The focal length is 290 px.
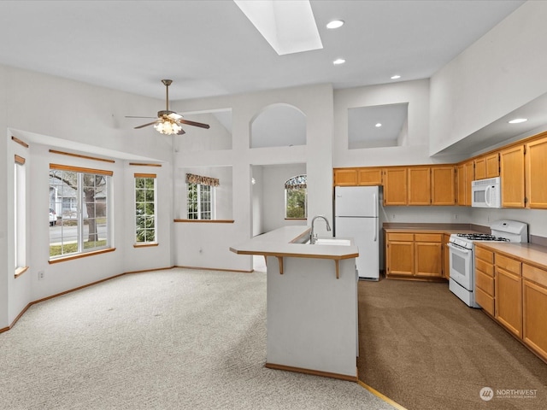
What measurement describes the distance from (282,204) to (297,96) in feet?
19.0

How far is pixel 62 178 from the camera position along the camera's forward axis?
4555 millimetres

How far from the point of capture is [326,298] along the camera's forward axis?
7.45ft

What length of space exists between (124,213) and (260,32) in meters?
4.05

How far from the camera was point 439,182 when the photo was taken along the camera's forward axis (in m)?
4.94

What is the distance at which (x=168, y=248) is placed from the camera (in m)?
5.82

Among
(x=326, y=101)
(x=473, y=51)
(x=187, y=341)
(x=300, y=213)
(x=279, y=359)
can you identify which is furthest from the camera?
(x=300, y=213)

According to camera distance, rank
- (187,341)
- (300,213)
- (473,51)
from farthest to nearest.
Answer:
(300,213) → (473,51) → (187,341)

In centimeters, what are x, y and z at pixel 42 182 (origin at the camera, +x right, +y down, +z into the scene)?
(-335, -33, 415)

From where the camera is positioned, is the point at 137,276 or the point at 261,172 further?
the point at 261,172

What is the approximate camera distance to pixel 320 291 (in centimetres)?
228

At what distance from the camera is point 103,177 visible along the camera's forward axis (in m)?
5.20

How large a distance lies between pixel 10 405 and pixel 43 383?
0.80 ft

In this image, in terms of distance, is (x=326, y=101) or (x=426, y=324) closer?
(x=426, y=324)

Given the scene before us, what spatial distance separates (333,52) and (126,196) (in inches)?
172

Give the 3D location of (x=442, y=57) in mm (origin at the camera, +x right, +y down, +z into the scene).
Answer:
(2392, -2090, 4062)

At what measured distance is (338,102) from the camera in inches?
212

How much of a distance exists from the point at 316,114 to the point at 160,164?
10.5 ft

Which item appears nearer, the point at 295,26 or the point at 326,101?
the point at 295,26

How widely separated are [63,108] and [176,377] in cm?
384

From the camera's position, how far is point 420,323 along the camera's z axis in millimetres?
3227

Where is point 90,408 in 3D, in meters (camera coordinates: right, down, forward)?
(-1.24, 1.38, 1.94)

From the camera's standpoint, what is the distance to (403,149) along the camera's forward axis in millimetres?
5148
